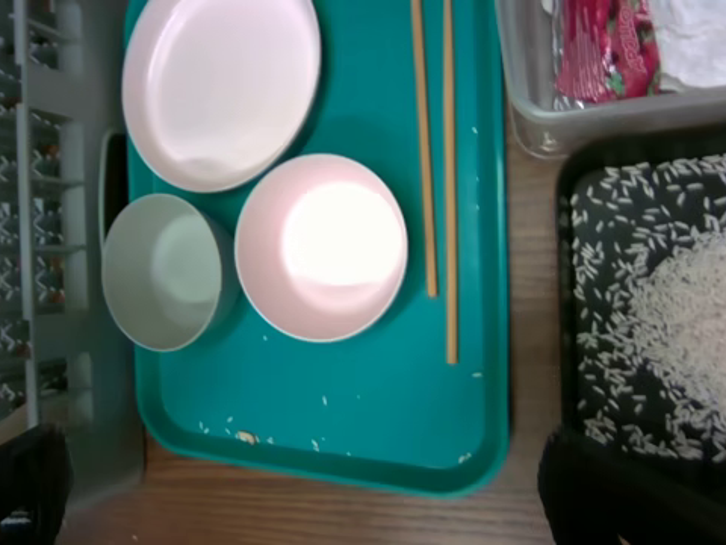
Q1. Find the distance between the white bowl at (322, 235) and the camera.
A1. 35.6 centimeters

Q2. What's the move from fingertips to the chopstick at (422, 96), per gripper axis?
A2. 7.8 centimeters to the right, then 4.1 centimeters up, then 27.2 centimeters forward

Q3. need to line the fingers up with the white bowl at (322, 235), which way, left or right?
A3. right

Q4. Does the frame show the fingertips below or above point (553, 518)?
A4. above

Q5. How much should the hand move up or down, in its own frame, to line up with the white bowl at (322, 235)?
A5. 5.4 centimeters down

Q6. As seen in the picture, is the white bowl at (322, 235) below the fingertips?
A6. no

